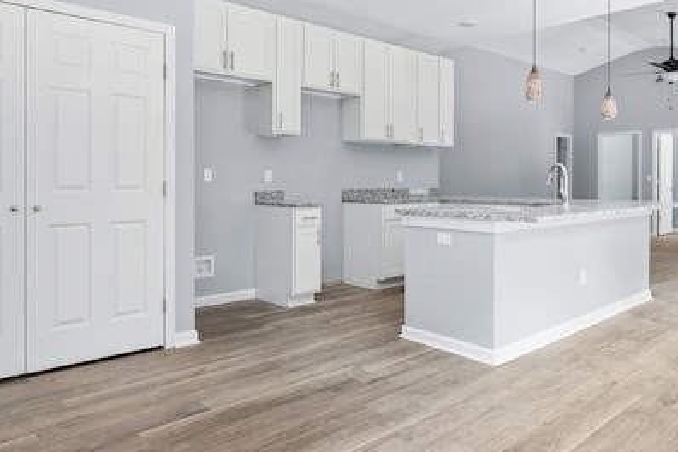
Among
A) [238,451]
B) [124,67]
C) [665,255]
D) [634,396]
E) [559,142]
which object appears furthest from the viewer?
[559,142]

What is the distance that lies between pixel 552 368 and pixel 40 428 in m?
2.64

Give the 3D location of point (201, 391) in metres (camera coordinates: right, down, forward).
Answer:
(-0.71, 0.85, 2.91)

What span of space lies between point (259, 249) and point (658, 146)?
28.0 feet

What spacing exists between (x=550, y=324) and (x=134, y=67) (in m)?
3.22

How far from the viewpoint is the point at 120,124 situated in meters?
3.34

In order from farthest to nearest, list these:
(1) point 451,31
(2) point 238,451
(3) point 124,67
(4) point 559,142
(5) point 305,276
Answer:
(4) point 559,142
(1) point 451,31
(5) point 305,276
(3) point 124,67
(2) point 238,451

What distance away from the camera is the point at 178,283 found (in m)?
3.69

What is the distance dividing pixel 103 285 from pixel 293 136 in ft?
7.85

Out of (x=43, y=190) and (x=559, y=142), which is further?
(x=559, y=142)

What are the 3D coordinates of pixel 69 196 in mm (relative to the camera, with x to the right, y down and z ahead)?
(-1559, -184, 3203)

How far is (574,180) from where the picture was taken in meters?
10.6

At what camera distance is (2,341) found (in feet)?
9.99

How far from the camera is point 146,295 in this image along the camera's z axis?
3.54 metres

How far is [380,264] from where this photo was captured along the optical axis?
5300 millimetres

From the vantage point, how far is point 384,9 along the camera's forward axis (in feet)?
17.1

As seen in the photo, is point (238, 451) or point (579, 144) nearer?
point (238, 451)

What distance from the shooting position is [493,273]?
318 centimetres

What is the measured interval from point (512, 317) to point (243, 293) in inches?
101

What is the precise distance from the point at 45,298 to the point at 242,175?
6.99 ft

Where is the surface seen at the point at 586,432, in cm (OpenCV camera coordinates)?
(109, 90, 237)

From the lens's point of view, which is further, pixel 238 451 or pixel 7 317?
pixel 7 317

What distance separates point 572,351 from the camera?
344 centimetres
